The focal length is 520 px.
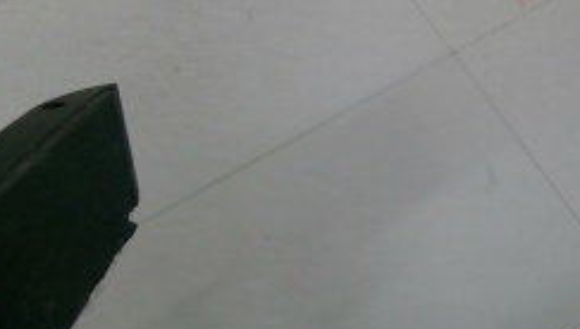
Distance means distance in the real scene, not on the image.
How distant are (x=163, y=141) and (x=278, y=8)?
2.60 inches

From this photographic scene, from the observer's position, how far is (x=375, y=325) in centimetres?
16.0

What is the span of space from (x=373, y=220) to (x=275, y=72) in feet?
0.207

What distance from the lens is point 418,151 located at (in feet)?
0.591

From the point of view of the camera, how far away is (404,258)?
0.167m

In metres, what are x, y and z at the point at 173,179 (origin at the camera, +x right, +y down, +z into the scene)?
(-0.036, 0.005, 0.172)

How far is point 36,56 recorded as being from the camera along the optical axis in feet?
0.599

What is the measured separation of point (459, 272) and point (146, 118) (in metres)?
0.115

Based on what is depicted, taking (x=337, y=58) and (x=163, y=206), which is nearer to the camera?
(x=163, y=206)

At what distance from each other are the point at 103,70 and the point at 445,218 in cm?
12.5

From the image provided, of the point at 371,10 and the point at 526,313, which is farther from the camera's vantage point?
the point at 371,10

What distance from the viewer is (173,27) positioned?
0.623 feet

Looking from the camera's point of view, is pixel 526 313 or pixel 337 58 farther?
pixel 337 58

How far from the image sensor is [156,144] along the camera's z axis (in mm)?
175

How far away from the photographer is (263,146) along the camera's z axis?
0.581 feet

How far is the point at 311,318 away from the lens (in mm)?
159

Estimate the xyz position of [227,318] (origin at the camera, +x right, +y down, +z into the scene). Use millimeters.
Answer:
(-18, 46, 158)

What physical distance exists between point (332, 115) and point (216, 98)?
40 mm

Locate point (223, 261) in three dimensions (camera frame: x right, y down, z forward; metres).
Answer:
(-0.020, 0.030, 0.164)

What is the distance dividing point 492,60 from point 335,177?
0.266 ft

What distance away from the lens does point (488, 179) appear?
17.8cm
